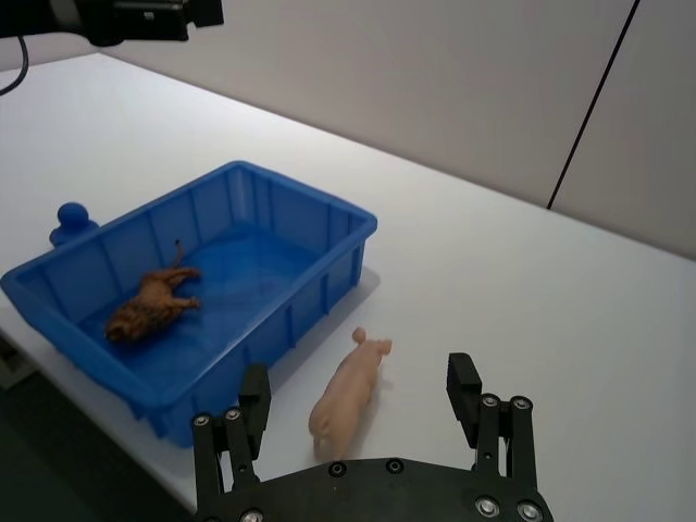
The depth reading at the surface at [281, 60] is 69 centimetres.
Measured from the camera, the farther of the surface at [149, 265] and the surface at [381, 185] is the surface at [381, 185].
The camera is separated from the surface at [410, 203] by 55 centimetres.
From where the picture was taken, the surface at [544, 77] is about 49 centimetres away.
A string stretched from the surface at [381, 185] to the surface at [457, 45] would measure 19 centimetres.
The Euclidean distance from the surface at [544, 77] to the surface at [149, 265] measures 47 centimetres.
